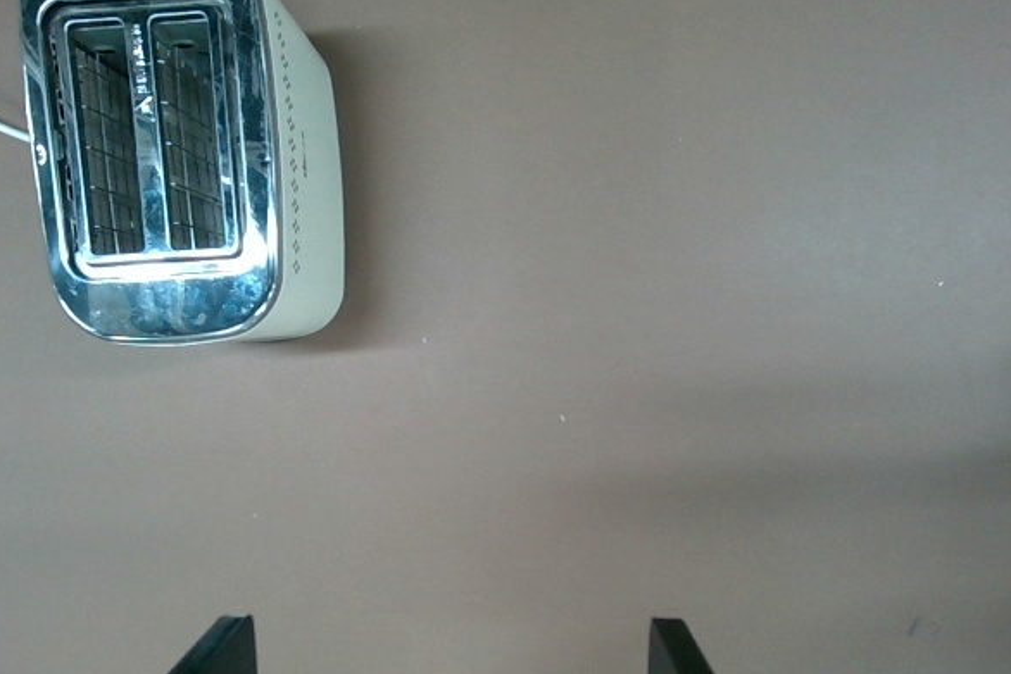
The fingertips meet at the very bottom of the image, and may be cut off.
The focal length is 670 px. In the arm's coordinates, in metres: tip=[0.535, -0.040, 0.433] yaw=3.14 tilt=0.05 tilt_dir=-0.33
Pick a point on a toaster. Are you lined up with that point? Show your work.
Toaster: at (183, 131)
Going straight down, the gripper lands at: (505, 440)
Offset right in the picture: about -0.202 m
Offset up in the picture: about 0.226 m
Picture right, in the arm's axes = (cos(yaw), sin(yaw)) = (cos(3.14), sin(3.14)) = (-1.000, 0.002)
Picture up, in the arm's axes = (-sin(yaw), cos(yaw)) = (-0.002, -1.000)
Move = offset right * picture right + offset up * picture up = -0.202 * (-1.000, 0.002) + 0.226 * (-0.002, -1.000) = (0.202, -0.226) m
New position = tip + move = (0.535, -0.040) + (0.202, -0.226) = (0.737, -0.266) m
Length of the move = sqrt(0.202^2 + (-0.226)^2) = 0.303 m
Lined up (within 0.02 m)? 0.303 >= 0.02, so no
